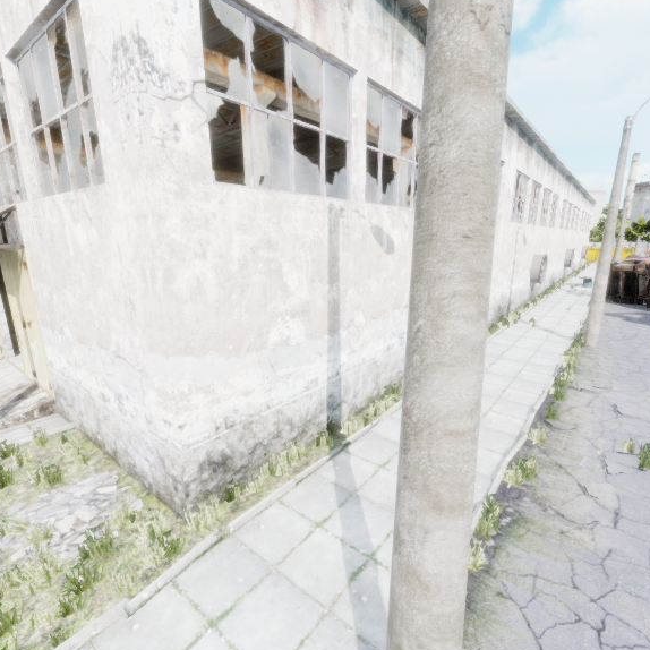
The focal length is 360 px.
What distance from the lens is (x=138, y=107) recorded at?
460 centimetres

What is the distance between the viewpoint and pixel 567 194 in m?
33.5

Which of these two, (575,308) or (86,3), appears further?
(575,308)

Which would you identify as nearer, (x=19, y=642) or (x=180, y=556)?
(x=19, y=642)

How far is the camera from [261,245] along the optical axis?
251 inches

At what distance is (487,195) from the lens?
1608mm

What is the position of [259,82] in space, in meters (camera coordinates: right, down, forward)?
(-1.63, -6.14, 9.30)

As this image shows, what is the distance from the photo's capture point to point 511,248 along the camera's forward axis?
65.3 ft

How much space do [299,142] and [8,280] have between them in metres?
15.8

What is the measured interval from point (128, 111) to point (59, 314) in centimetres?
547

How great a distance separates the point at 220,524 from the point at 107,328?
395cm

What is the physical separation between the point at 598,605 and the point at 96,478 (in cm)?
849

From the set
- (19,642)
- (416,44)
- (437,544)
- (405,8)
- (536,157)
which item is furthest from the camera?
(536,157)

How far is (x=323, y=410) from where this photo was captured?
27.7 feet

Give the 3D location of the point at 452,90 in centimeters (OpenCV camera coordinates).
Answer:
(54, -99, 153)

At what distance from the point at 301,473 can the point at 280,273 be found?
389cm

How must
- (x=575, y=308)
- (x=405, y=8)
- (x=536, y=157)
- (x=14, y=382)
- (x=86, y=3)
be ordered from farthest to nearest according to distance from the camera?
(x=575, y=308) → (x=536, y=157) → (x=14, y=382) → (x=405, y=8) → (x=86, y=3)

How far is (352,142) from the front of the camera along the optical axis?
8092 mm

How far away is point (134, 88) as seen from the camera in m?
4.57

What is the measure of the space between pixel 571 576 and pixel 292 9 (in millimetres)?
9758

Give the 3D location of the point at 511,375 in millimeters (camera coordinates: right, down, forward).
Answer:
(6432, 1741, 12259)

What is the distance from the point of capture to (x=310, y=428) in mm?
8180
